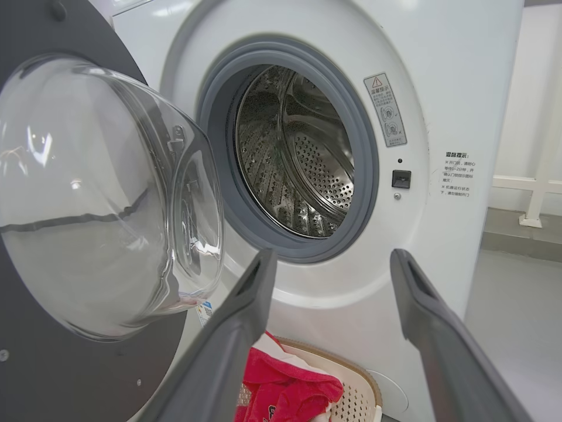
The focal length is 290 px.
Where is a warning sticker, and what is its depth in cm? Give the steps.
Pixel: (377, 84)
Edges: (374, 75), (398, 145)
Apparent span = sqrt((398 - 374)^2 + (145 - 75)^2) = 74 px
Physical span: about 8.0 cm
Depth = focal length * physical span / apparent span = 290 * 8.0 / 74 = 31.4 cm
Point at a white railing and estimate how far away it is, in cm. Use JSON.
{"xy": [538, 183], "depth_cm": 93.0}
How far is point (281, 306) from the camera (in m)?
0.515
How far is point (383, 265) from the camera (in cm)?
39.8
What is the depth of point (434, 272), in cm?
34.6
